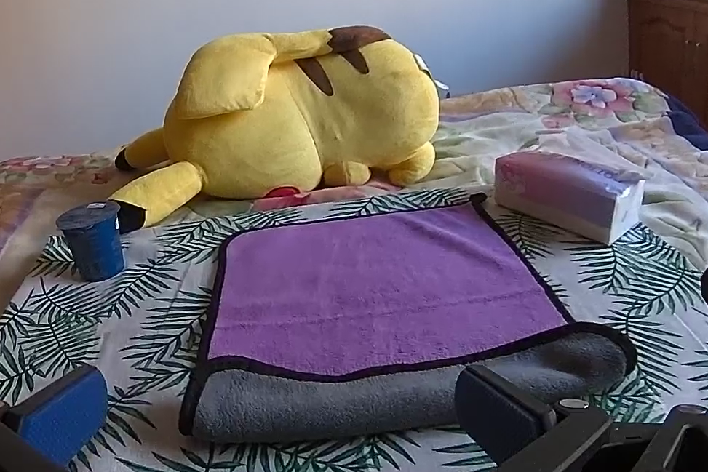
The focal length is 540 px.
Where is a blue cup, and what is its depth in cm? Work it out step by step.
Position in the image: (92, 240)
Edges: (85, 204), (104, 280)
Apparent size = √((104 - 85)² + (280 - 204)²) = 78 px
Actual size ≈ 8.2 cm
Depth = focal length · actual size / apparent size = 540 · 8.2 / 78 = 56.8 cm
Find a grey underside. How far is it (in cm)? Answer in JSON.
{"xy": [352, 399], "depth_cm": 32.4}
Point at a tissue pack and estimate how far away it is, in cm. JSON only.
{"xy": [567, 193], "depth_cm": 50.4}
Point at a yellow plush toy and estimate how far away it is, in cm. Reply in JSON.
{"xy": [302, 120], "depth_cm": 71.5}
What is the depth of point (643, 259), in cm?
45.0
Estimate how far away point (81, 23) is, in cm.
159.2
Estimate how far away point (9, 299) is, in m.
0.55
